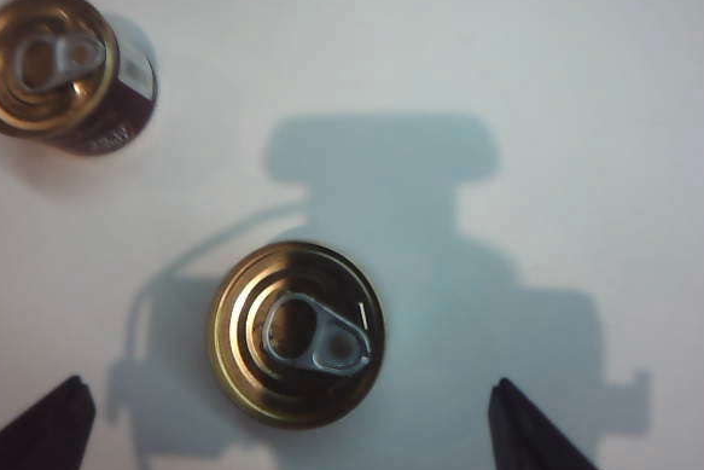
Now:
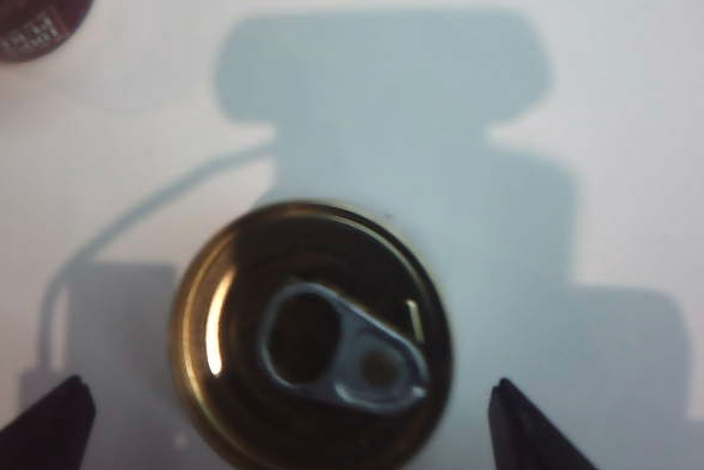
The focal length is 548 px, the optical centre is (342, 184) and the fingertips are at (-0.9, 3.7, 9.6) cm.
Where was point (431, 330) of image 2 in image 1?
[373, 320]
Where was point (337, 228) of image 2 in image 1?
[315, 258]
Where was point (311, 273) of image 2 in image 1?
[299, 287]
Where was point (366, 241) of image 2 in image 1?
[333, 266]
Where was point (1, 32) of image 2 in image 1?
[93, 136]
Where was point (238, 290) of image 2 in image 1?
[252, 298]
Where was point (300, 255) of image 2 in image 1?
[292, 275]
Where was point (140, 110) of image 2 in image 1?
[185, 186]
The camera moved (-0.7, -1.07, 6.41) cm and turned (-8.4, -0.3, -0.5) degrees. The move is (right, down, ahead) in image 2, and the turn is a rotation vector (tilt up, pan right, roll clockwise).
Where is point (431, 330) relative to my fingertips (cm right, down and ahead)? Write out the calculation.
In image 1: (373, 320)
Lens distortion: small
Without the rotation = (373, 320) rotated by (8.4, 0.3, 0.5) degrees = (374, 237)
Disparity in y = 237 - 330 = -93 px
Pixels from centre = 237 - 184 = 53 px
Depth = (focal length * move down - pixels from centre * move ahead) / disparity = (548 * (-1.07) - 53 * 6.41) / (-93) = (-586.36 - 339.73) / (-93) = -926.09 / (-93) = 10.0 cm
Right of the camera = (x - centre x) * depth / focal length = (431 - 342) * 10.0 / 548 = 1.6 cm
Down from the camera = (y - centre y) * depth / focal length = (330 - 184) * 10.0 / 548 = 2.7 cm
Offset = (right, down, depth) - fingertips = (1.6, 2.7, 10.0) - (-0.9, 3.7, 9.6) = (2.5, -1.0, 0.4) cm
Between the fingers? maybe
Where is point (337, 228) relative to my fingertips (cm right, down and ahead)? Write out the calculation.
In image 1: (315, 258)
Lens distortion: small
Without the rotation = (315, 258) rotated by (8.4, 0.3, 0.5) degrees = (318, 177)
Disparity in y = 177 - 228 = -51 px
Pixels from centre = 177 - 184 = -7 px
Depth = (focal length * move down - pixels from centre * move ahead) / disparity = (548 * (-1.07) - (-7) * 6.41) / (-51) = (-586.36 - (-44.87)) / (-51) = -541.49 / (-51) = 10.6 cm
Right of the camera = (x - centre x) * depth / focal length = (337 - 342) * 10.6 / 548 = -0.1 cm
Down from the camera = (y - centre y) * depth / focal length = (228 - 184) * 10.6 / 548 = 0.9 cm
Offset = (right, down, depth) - fingertips = (-0.1, 0.9, 10.6) - (-0.9, 3.7, 9.6) = (0.8, -2.8, 1.0) cm
Between the fingers? no
